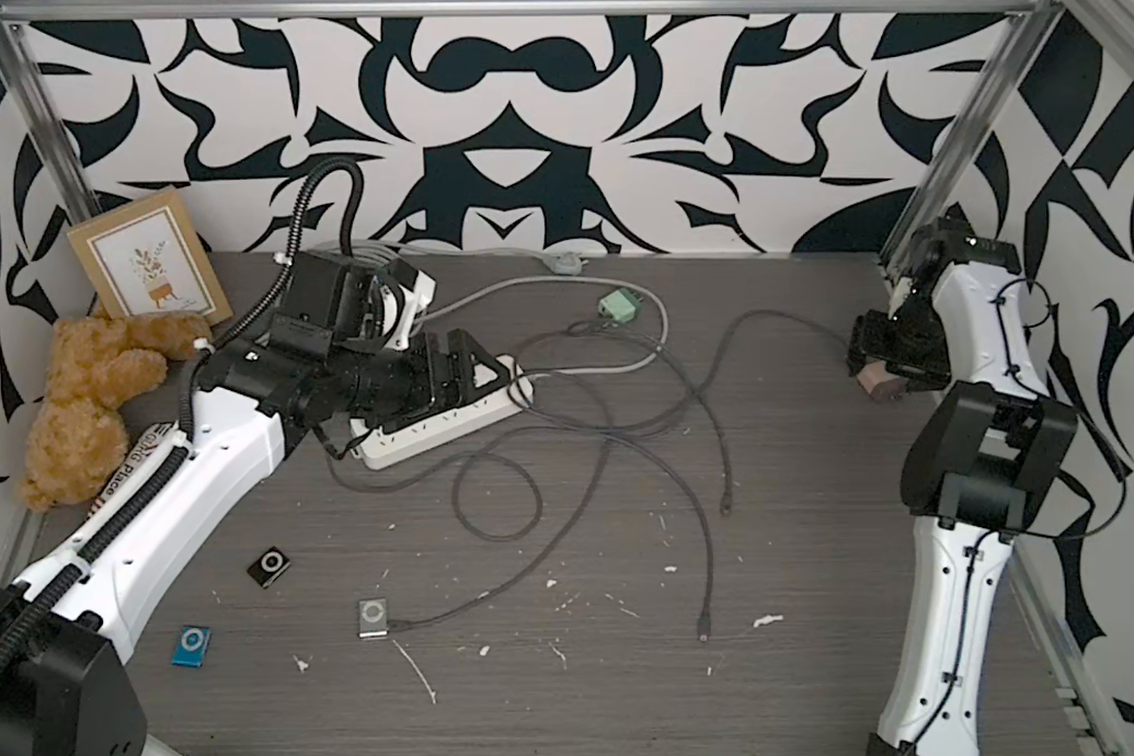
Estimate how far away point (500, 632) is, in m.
0.887
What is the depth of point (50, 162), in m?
1.094
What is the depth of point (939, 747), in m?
0.668
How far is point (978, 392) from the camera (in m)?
0.683
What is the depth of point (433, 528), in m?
0.963
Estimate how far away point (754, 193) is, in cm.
118.5
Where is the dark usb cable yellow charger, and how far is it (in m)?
(616, 434), 1.030 m
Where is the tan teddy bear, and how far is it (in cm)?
(99, 365), 98.8 cm
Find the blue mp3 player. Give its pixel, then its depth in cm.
(192, 643), 86.7 cm
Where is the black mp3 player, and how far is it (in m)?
(271, 564), 0.918 m
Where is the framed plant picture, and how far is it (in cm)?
(145, 258), 107.0 cm
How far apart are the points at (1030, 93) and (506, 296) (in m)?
0.692
